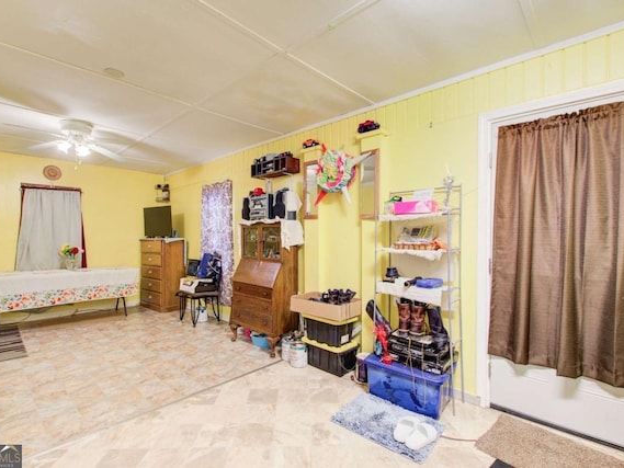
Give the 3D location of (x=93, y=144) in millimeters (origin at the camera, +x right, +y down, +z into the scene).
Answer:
(-2820, -1160, 4034)

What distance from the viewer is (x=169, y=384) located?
2714 millimetres

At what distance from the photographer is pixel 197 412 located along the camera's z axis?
7.46 ft

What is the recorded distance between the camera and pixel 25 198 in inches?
183

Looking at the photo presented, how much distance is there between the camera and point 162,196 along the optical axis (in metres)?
6.03

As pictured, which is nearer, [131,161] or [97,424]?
[97,424]

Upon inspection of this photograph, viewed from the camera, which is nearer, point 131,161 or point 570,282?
point 570,282

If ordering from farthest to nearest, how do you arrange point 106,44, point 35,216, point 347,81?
1. point 35,216
2. point 347,81
3. point 106,44

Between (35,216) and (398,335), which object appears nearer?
(398,335)

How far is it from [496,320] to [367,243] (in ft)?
3.85

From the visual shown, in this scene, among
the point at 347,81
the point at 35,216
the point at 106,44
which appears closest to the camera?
the point at 106,44

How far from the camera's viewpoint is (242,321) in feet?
11.9

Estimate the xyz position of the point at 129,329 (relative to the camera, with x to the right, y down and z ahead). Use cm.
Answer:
(-248, 130, 426)

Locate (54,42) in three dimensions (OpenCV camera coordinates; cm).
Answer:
(-162, -120, 195)

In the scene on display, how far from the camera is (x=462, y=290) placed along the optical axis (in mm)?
2493

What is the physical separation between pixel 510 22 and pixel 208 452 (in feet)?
10.1

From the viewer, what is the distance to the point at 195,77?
2429mm

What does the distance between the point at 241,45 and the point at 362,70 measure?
0.89 metres

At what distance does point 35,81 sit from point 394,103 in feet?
9.58

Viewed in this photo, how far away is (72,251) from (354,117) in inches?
184

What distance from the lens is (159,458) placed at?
181 cm

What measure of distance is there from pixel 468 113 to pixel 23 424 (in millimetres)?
3846

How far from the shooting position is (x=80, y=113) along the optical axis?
3073mm
